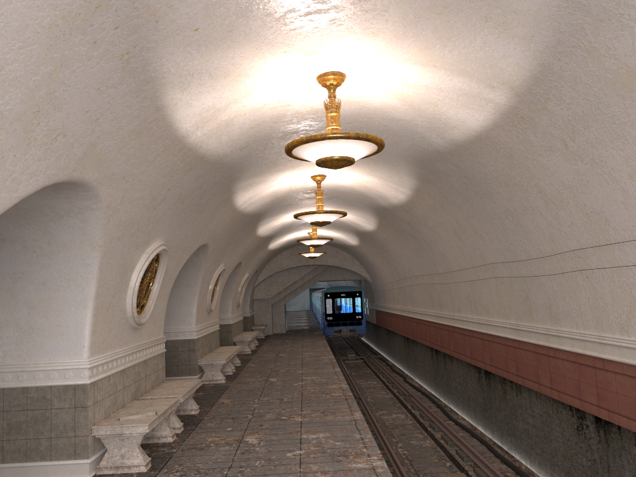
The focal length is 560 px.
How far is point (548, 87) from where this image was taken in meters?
4.68

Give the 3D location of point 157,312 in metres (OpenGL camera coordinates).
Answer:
(-2.52, -1.16, -8.80)

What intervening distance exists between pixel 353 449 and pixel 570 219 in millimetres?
3549

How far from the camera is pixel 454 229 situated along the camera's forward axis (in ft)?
32.5

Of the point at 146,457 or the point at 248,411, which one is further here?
the point at 248,411

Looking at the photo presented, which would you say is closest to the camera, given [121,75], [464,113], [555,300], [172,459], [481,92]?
[121,75]

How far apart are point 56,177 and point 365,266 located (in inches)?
790

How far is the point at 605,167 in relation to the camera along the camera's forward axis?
4966 mm

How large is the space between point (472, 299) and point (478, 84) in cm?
616

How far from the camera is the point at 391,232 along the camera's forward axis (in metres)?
14.3

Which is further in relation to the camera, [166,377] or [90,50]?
[166,377]

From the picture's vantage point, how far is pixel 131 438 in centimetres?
605

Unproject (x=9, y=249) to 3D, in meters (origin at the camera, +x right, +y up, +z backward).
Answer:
(-3.17, -0.12, -5.74)

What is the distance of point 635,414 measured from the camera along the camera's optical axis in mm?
5569

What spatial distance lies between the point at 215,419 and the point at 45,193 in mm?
4717

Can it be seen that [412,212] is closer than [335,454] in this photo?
No

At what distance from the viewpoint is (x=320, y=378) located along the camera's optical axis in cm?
1200

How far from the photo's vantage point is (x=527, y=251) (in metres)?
7.50

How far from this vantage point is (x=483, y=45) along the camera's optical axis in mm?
4579

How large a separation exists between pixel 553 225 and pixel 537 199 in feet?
1.17

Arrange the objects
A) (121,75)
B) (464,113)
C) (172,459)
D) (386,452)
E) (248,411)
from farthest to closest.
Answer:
(386,452) → (248,411) → (172,459) → (464,113) → (121,75)

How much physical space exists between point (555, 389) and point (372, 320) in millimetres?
19427

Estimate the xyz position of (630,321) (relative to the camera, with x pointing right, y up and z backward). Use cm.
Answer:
(310, -82, -554)
